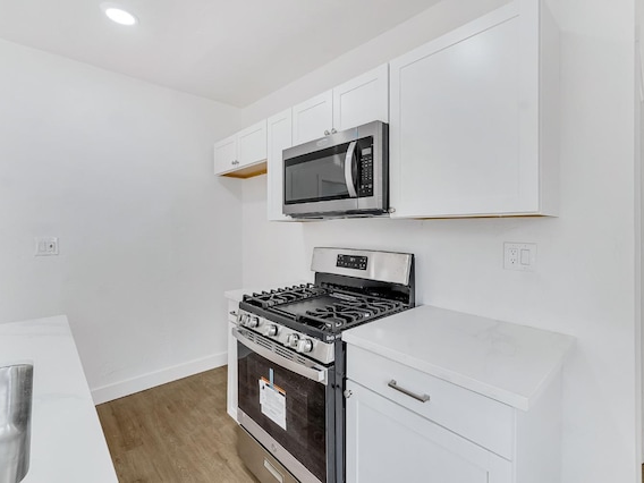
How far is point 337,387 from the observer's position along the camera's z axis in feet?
4.58

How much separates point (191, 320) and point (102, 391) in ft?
2.69

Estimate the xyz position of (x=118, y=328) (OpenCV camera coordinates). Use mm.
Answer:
(-1625, 692, 2732)

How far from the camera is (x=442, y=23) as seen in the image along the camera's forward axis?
1.80 m

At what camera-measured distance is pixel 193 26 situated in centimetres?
204

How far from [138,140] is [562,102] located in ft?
9.40

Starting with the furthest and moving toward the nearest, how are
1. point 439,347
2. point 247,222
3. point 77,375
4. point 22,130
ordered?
point 247,222 > point 22,130 > point 439,347 > point 77,375

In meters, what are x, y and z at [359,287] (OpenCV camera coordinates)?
(0.23, 0.28, 2.09)

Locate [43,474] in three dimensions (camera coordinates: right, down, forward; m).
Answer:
(-0.49, 0.41, 0.60)

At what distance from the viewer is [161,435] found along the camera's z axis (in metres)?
2.23

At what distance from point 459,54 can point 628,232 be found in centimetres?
91

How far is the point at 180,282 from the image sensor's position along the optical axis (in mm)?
3055

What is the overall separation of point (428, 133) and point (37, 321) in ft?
6.47

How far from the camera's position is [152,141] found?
2.87m

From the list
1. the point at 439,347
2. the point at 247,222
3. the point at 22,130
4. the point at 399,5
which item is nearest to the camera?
the point at 439,347

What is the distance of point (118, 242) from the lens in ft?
8.93

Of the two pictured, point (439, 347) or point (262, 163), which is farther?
point (262, 163)

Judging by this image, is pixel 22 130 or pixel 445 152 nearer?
pixel 445 152

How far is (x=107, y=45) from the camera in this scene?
7.45ft

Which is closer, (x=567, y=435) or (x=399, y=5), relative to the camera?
(x=567, y=435)

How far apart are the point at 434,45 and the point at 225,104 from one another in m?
2.40

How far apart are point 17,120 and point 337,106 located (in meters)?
2.17

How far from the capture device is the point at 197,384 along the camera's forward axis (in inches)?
116
